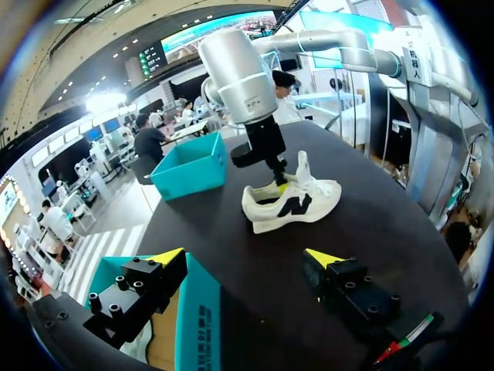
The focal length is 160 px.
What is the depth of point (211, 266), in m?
0.378
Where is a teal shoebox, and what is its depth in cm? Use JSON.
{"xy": [193, 168], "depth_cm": 60.7}
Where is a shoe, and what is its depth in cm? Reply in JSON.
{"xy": [307, 199], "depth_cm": 39.4}
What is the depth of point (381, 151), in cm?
174.8
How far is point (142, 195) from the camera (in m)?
2.661
